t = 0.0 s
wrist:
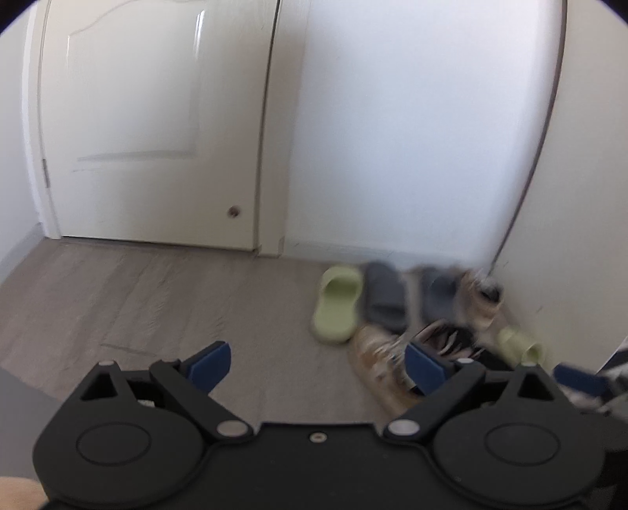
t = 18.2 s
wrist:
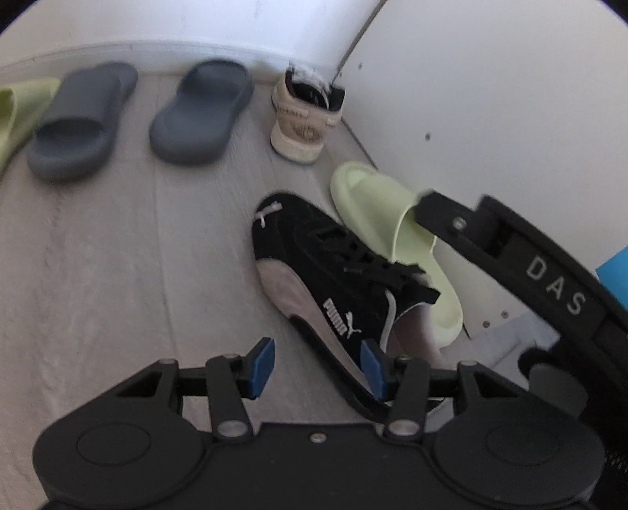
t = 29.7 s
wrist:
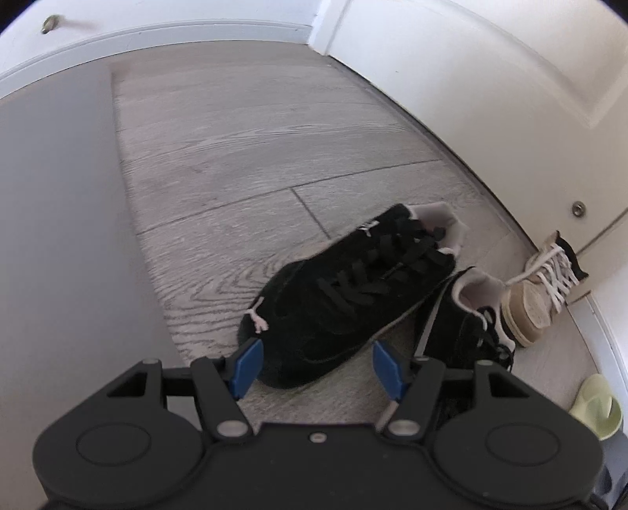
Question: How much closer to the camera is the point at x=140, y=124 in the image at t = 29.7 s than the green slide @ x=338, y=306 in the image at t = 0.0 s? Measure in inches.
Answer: 15.4 inches.

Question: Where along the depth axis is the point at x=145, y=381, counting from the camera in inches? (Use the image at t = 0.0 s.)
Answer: Approx. 3.1 inches.

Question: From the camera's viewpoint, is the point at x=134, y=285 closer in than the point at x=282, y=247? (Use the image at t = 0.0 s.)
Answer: Yes.

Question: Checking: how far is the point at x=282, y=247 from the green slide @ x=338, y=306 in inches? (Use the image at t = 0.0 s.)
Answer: Approx. 10.4 inches.

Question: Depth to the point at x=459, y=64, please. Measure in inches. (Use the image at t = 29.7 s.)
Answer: Approx. 16.7 inches.

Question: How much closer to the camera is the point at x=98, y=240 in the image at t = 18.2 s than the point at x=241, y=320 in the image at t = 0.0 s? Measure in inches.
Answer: 16.6 inches.

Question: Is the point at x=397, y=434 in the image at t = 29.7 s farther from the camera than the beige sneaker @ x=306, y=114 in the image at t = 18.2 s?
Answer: No.

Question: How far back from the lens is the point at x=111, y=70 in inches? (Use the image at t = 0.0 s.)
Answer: Approx. 18.9 inches.

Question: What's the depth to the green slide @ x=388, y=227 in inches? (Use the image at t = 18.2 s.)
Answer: Approx. 12.2 inches.

